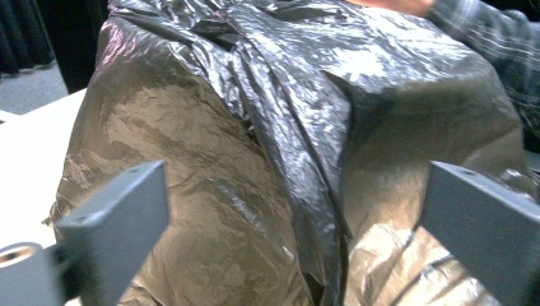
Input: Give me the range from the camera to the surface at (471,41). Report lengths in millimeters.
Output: 312mm
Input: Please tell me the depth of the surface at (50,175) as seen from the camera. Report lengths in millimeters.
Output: 315mm
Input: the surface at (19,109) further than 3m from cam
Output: no
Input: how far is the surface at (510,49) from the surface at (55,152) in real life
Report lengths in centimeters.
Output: 56.4cm
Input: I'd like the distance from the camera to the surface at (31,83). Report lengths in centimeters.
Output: 189.6cm
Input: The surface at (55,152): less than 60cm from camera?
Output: yes
